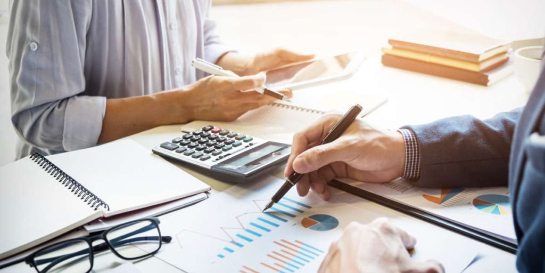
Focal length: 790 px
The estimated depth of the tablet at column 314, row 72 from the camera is 1.23 meters.
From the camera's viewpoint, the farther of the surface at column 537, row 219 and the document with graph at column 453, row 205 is the document with graph at column 453, row 205.
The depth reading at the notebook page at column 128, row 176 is 0.94 meters.
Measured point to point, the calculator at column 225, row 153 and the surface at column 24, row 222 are 0.26 meters apart.
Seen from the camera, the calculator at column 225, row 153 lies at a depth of 0.98 meters.
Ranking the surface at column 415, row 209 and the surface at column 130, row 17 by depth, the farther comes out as the surface at column 130, row 17.
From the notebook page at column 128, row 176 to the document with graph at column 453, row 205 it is 0.38 meters.
